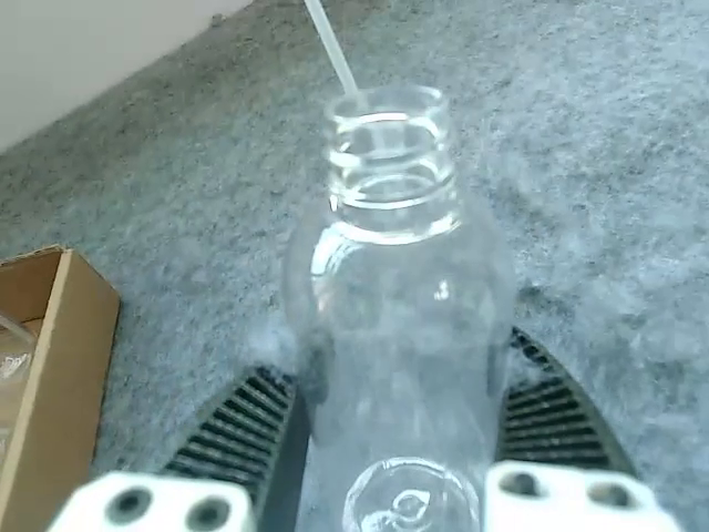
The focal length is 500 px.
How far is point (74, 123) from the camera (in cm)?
36.9
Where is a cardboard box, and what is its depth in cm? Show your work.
Position in the image: (70, 377)
Endpoints: (59, 247), (59, 508)
Span in the image = 508 - 247 = 261 px
Actual span: about 10.9 cm
Distance from the camera = focal length * actual span / span in the image = 500 * 10.9 / 261 = 20.9 cm
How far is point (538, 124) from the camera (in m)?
0.263
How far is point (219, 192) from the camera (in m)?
0.289
